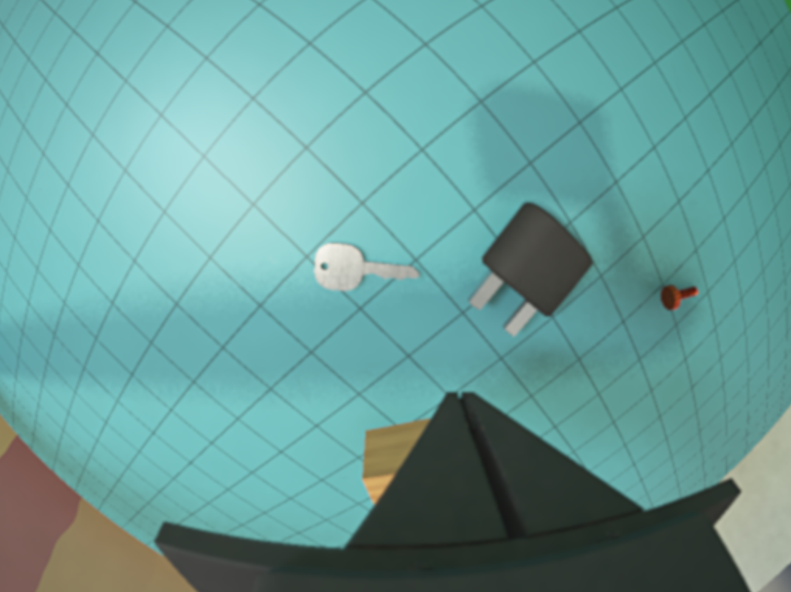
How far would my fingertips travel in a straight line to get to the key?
7.6 cm
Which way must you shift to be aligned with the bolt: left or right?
right
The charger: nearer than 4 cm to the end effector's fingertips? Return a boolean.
false
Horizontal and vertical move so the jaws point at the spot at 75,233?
left 19.9 cm, up 5.3 cm
